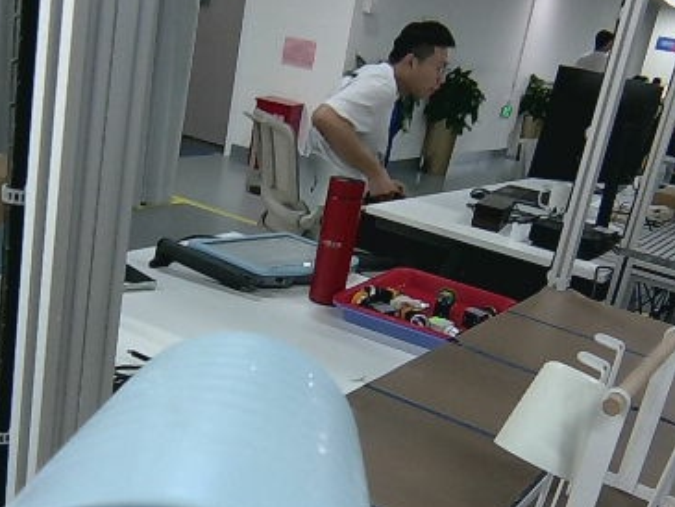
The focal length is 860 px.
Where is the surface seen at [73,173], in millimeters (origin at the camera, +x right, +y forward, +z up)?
(-152, 494, 46)

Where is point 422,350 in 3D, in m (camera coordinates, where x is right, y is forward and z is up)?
(0.137, 1.376, -0.157)

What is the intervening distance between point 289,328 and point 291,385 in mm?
1211

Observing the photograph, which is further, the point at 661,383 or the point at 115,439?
the point at 661,383

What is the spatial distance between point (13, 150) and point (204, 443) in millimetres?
430

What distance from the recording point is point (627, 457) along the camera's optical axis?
850 millimetres

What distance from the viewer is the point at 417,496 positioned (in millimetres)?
780

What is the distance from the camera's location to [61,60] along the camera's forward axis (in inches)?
18.66

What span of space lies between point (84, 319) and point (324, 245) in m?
0.977

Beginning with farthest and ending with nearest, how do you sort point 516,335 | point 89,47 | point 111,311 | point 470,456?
point 516,335
point 470,456
point 111,311
point 89,47

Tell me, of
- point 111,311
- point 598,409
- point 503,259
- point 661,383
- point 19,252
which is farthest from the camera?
point 503,259

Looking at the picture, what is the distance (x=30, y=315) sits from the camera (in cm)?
51.7

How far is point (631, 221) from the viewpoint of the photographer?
2129 mm

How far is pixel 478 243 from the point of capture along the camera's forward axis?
2247 mm

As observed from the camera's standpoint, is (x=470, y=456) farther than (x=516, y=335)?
No

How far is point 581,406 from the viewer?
26.88 inches

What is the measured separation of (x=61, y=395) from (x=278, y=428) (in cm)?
43.7

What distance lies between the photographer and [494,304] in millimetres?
1600

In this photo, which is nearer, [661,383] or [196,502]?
[196,502]

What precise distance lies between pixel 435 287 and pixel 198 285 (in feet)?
1.486

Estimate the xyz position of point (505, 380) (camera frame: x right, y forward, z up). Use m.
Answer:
(0.219, 1.111, -0.165)

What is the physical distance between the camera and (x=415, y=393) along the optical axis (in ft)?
3.336

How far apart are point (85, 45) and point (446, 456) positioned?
56.4cm
